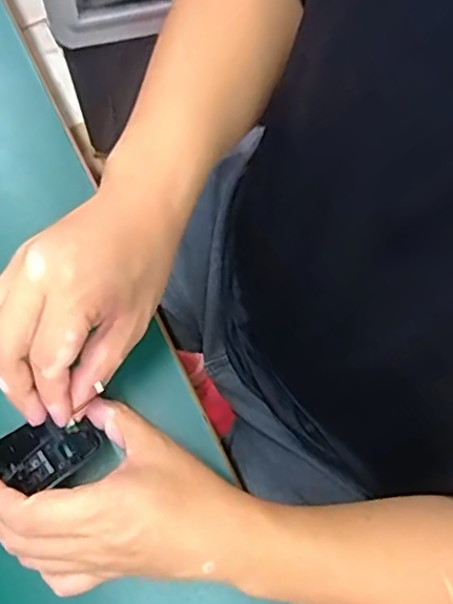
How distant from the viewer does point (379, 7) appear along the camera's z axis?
28.2cm

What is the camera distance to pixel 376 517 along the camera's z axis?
366 millimetres

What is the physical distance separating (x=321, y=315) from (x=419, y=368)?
93 millimetres

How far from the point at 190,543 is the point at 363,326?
16.5cm

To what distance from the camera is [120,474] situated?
1.102 ft

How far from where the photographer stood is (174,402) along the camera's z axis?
42.0 centimetres

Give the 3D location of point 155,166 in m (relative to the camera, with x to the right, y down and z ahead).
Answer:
(-0.044, -0.076, 0.362)

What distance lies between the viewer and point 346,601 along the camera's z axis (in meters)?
0.35

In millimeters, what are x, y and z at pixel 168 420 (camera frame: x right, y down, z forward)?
(-42, 85, 415)

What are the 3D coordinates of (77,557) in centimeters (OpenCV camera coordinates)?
(-8.6, 14.7, 32.4)

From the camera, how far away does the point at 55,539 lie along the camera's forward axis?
12.49 inches

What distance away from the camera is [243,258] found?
1.666ft

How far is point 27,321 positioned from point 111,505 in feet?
0.36

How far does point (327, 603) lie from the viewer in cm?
35.0

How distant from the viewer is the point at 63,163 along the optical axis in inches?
18.54

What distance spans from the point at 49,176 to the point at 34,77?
0.09m

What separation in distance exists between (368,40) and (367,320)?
14.9cm

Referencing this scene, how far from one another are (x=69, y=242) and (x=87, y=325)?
0.04 m
